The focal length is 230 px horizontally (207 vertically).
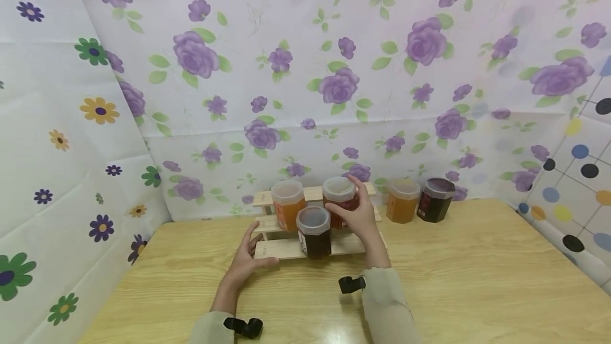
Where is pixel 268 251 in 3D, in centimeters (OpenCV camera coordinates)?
(-9.0, 20.2, 54.0)

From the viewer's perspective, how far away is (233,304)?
0.451 meters

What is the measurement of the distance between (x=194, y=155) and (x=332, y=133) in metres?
0.343

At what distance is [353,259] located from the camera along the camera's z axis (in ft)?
1.800

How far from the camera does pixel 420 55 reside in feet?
1.565

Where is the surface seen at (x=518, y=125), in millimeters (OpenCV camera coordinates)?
(510, -127, 567)

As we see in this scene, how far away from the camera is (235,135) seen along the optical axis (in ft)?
1.831

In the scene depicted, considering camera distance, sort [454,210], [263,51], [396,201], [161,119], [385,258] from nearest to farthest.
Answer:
[385,258] < [263,51] < [161,119] < [396,201] < [454,210]

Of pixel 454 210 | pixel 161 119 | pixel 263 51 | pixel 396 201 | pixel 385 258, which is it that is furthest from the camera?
pixel 454 210

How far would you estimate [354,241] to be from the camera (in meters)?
0.545

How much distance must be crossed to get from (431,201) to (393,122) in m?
0.239

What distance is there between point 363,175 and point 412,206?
0.154 metres

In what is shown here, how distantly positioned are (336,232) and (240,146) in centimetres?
32.7

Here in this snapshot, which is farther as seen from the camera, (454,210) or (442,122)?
(454,210)

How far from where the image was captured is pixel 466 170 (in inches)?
25.43

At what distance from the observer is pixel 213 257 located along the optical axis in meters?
0.586

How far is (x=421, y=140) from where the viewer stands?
0.587 metres

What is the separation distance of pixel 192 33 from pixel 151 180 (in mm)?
399

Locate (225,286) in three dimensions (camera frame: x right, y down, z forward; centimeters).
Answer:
(-15.7, 24.3, 45.1)

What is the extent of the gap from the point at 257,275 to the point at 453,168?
58.9 centimetres

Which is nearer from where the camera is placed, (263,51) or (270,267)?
(263,51)

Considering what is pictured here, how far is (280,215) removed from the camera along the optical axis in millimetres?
507

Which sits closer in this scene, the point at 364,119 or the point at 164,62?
the point at 164,62
